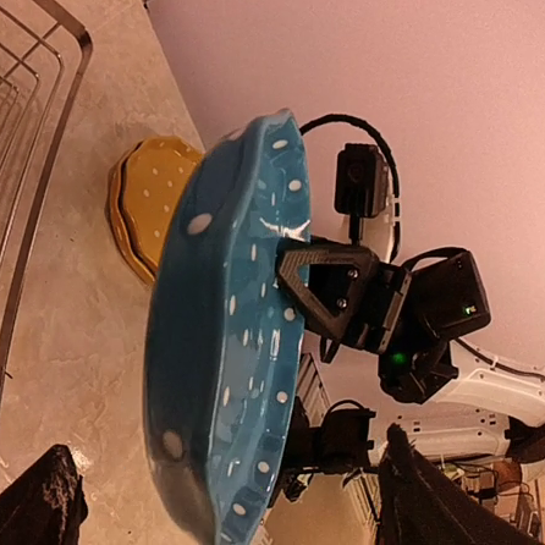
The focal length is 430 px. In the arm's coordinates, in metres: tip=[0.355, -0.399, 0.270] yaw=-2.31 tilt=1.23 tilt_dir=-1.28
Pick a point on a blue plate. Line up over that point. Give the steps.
Blue plate: pixel (205, 325)
Going straight down, the gripper lands at: (196, 466)
Offset right in the image ≈ -0.008 m, ignoring height (the point only appears right of the landing spot because of the viewpoint)
Offset up in the image ≈ 0.034 m
Image right, in the arm's axes = (cos(yaw), sin(yaw)) = (cos(-2.31), sin(-2.31)) = (-0.674, -0.739)
Image up, in the arm's axes = (-sin(yaw), cos(yaw)) = (0.739, -0.674)
Move = offset right · image right + offset up · image up = -0.008 · (-0.674, -0.739) + 0.034 · (0.739, -0.674) = (0.031, -0.017) m
New position = tip + move = (0.355, -0.399) + (0.031, -0.017) = (0.386, -0.416) m
Distance to move = √(0.031² + (-0.017)²) = 0.035 m
Already lined up (within 0.02 m)? 0.035 ≥ 0.02, so no
